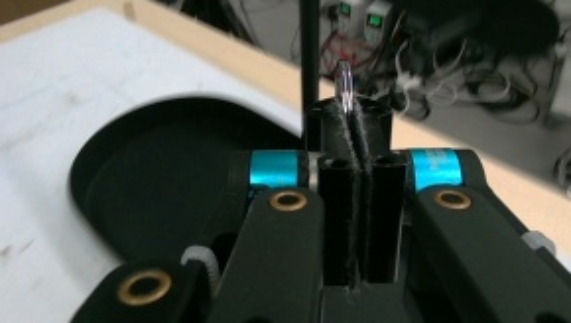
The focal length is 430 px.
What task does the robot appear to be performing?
Gripping a small shiny object
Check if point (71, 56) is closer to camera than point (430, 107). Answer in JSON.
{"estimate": true}
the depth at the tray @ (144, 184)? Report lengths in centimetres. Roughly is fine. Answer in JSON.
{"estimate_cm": 34}
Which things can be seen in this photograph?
Gripper, shiny metallic item, black rounded container, table, cables, devices with green lights
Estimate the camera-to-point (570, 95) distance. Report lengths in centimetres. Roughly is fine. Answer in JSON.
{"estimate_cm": 132}
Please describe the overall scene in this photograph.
A black robotic gripper with bright blue cylindrical parts is seen up close above a white surface with a light wooden edge. A shiny metallic item shows at the tip of its closed jaws, and a black, rounded, shallow container rests to the left. Tangled cables and devices with green lights are visible in the blurred background.
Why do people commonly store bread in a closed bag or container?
People commonly do so to keep the bread from drying out and becoming stale.
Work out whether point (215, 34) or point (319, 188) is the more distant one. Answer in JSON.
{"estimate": "point (215, 34)"}
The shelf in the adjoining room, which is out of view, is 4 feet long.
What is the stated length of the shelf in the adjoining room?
The shelf in the adjoining room is stated to be 4 feet long.
